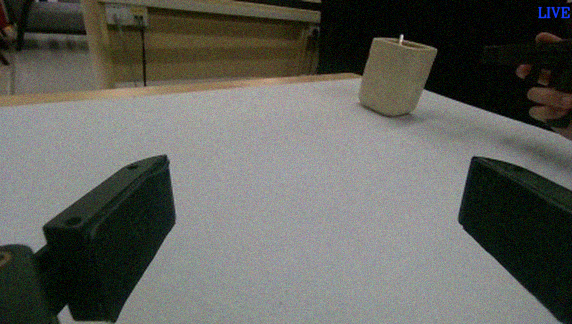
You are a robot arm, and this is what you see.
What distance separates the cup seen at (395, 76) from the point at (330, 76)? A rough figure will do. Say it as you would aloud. Twenty-eight centimetres.
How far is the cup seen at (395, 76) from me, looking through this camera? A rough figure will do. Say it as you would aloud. Forty-four centimetres.
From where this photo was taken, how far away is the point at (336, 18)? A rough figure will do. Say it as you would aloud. One hundred forty centimetres.
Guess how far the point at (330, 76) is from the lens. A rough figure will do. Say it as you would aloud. Seventy centimetres.
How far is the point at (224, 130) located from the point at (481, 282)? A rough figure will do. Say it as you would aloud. Twenty-eight centimetres.
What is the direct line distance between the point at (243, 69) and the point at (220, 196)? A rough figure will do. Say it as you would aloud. One hundred sixty-six centimetres.
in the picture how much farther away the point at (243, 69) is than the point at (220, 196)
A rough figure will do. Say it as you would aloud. One hundred fifty-three centimetres.
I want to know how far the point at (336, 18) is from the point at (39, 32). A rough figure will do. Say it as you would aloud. Three hundred eighteen centimetres.
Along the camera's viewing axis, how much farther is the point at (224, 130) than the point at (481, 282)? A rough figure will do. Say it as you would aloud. Fifteen centimetres.
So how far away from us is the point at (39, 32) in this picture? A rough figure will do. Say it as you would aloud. Two hundred ninety-three centimetres.
